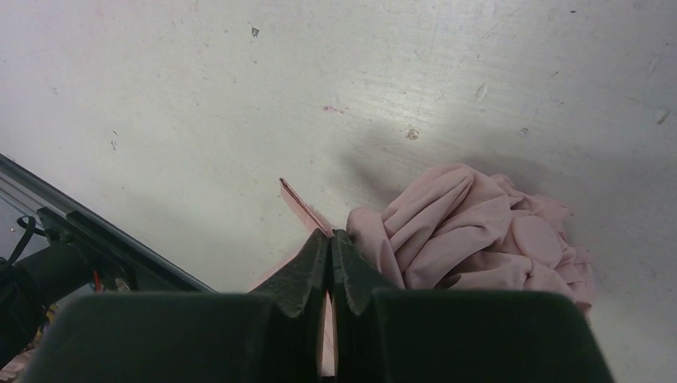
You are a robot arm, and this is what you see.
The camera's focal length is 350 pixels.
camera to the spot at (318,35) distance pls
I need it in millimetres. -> Maybe 156 millimetres.
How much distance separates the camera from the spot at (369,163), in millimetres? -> Somewhere near 171 millimetres.
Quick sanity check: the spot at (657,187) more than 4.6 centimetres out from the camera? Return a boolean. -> True
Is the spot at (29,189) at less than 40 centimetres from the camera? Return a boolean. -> False
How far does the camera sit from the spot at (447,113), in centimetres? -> Approximately 14.1 centimetres.
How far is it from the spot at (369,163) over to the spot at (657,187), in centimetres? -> My estimate is 10.8 centimetres.
